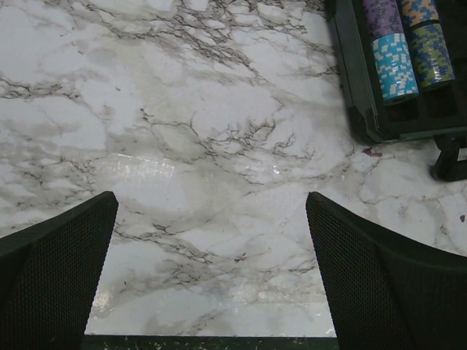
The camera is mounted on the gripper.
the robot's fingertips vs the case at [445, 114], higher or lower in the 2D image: Lower
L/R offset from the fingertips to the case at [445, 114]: Right 262 mm
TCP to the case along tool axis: 192 mm
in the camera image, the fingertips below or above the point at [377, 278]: Above
